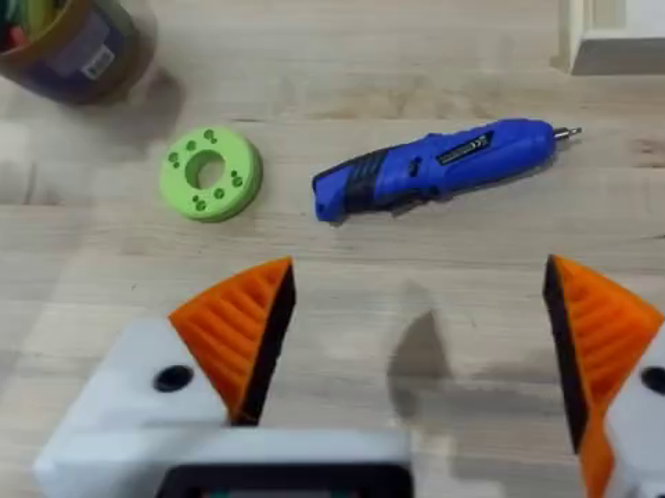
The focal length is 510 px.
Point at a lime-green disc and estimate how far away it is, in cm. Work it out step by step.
Pixel: (208, 145)
Edges: (161, 174), (261, 174)
Size in pixels = 261 − 161 = 100 px
Real size ≈ 9.1 cm
Depth = focal length × real size ÷ size in pixels = 510 × 9.1 ÷ 100 = 46.4 cm
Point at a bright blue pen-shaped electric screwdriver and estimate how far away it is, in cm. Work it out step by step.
Pixel: (414, 172)
Edges: (441, 135), (453, 193)
Size in pixels = √((453 − 441)² + (193 − 135)²) = 59 px
Real size ≈ 4.8 cm
Depth = focal length × real size ÷ size in pixels = 510 × 4.8 ÷ 59 = 41.5 cm
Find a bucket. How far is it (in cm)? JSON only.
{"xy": [75, 62], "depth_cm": 45.5}
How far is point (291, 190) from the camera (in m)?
0.46
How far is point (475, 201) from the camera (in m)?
0.43
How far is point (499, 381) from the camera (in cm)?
39.6
